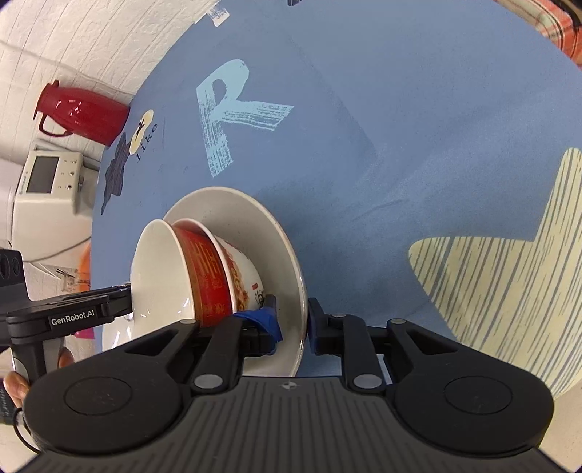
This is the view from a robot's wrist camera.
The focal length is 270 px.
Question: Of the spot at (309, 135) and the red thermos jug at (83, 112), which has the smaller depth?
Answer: spot at (309, 135)

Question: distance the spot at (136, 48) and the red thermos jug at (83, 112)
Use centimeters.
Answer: 22.4

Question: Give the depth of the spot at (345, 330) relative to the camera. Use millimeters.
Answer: 87

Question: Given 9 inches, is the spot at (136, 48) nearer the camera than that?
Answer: nope

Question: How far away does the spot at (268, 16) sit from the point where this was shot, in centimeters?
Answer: 30.1

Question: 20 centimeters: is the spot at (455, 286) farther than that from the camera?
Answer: nope

